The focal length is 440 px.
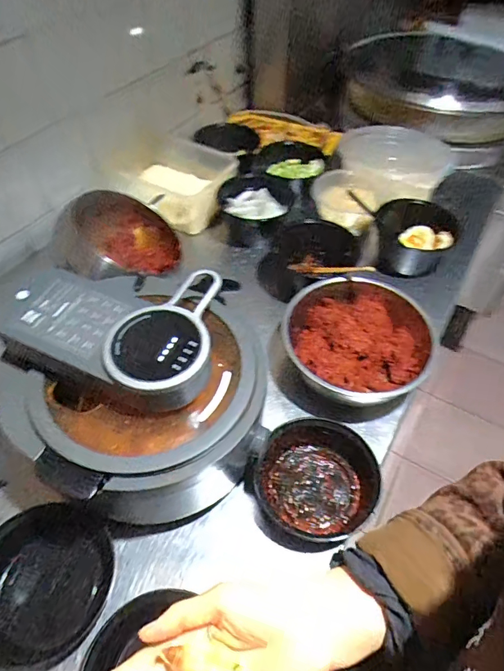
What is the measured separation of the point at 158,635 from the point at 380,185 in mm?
1005

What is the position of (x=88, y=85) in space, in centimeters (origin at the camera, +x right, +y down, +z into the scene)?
(-37.3, -56.9, 100.4)

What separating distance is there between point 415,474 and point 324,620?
4.464 feet

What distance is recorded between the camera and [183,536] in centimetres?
59.9

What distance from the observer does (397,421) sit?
0.72 meters

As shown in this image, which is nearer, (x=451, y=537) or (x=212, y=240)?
(x=451, y=537)

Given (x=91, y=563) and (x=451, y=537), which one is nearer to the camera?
(x=451, y=537)

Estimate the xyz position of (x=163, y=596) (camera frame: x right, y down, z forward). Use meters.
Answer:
(-0.104, 0.310, 0.521)

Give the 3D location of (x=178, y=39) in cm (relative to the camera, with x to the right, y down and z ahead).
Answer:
(-18.3, -73.7, 110.1)

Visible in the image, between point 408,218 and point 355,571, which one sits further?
point 408,218

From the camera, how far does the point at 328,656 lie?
30.8 centimetres

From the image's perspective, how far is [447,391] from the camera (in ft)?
6.63

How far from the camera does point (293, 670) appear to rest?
11.91 inches

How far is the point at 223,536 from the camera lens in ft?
2.27

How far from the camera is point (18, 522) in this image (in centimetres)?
54.0

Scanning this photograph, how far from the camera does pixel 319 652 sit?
0.31 meters

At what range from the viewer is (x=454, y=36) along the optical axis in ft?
3.81

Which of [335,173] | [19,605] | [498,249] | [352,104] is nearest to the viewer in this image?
[19,605]

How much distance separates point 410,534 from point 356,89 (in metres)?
1.49

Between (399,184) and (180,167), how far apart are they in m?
0.55

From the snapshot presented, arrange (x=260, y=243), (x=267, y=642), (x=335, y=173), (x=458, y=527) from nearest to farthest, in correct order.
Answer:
(x=267, y=642) → (x=458, y=527) → (x=260, y=243) → (x=335, y=173)

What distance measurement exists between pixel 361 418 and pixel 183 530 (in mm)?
317

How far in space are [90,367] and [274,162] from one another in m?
0.81
